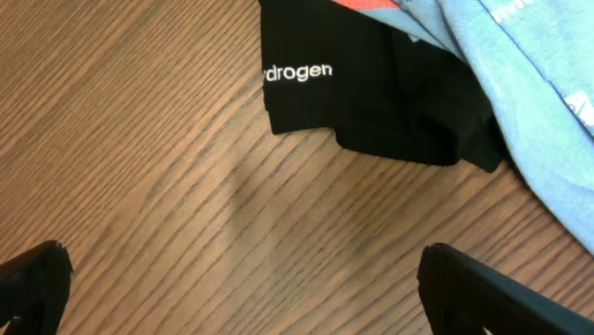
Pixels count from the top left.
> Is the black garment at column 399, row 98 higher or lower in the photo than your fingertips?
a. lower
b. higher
b
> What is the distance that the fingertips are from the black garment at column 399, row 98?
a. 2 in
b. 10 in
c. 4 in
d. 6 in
d
